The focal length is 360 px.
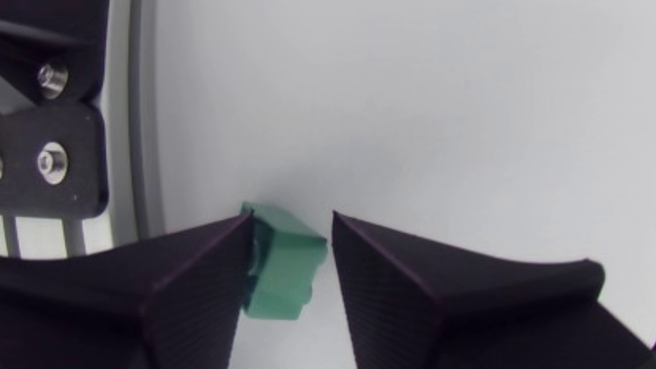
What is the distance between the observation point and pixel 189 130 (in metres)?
0.141

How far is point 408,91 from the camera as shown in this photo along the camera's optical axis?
0.138 m

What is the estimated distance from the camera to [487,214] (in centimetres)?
14.1

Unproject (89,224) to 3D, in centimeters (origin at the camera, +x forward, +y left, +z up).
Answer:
(10.4, 8.0, -1.7)

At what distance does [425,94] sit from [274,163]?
0.218ft

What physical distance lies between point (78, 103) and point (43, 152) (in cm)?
2.1

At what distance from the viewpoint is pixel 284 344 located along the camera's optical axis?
14.6 cm

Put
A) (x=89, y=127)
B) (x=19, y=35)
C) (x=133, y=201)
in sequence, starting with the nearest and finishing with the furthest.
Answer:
(x=19, y=35) < (x=89, y=127) < (x=133, y=201)

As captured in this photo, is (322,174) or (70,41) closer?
(70,41)

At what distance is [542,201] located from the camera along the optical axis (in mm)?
140

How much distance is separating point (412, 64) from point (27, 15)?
14.0 centimetres

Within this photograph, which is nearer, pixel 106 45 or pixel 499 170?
pixel 106 45

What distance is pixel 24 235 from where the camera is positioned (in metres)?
0.105

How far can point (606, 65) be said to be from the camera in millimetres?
135

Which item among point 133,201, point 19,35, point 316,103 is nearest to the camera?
point 19,35

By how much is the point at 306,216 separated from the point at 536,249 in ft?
0.339

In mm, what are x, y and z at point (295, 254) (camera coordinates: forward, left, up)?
(100, 9, -20)

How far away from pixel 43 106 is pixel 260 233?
3.46 inches

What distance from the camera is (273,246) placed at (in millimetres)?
97

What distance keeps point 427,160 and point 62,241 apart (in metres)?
0.143

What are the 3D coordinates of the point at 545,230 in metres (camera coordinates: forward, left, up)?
(0.141, -0.098, -0.024)

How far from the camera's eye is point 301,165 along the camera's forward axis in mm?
141
